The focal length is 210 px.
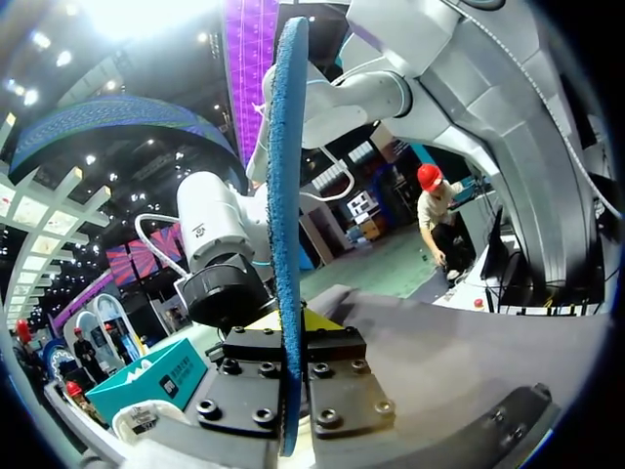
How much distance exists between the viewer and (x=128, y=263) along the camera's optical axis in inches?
208.69

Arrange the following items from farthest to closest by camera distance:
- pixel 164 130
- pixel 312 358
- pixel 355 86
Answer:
pixel 164 130 → pixel 355 86 → pixel 312 358

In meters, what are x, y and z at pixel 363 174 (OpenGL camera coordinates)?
(1.811, 1.800, -5.921)

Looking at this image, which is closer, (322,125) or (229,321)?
(229,321)

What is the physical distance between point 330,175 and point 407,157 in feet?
9.370

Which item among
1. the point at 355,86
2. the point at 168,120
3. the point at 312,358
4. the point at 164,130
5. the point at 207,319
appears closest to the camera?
the point at 312,358

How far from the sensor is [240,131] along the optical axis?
512.8cm

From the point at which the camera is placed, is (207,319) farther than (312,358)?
Yes

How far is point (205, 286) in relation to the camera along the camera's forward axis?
15.7cm

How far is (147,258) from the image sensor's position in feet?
18.772

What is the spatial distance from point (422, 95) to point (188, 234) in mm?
520

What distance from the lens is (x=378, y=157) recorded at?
18.973 feet

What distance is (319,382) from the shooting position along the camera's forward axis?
0.058m

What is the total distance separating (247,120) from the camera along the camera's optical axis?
16.022 ft

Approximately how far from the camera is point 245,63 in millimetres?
3050

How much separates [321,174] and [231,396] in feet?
23.405

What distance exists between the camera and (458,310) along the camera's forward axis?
25.0cm

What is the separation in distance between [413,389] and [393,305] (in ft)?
0.859

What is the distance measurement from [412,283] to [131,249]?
8.134 m

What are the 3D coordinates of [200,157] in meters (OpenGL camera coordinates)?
(-3.032, 2.229, -5.246)

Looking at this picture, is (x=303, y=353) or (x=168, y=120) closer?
(x=303, y=353)

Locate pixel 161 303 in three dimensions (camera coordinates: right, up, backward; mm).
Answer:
(-4973, -2431, -5678)

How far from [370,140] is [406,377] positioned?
275.45 inches
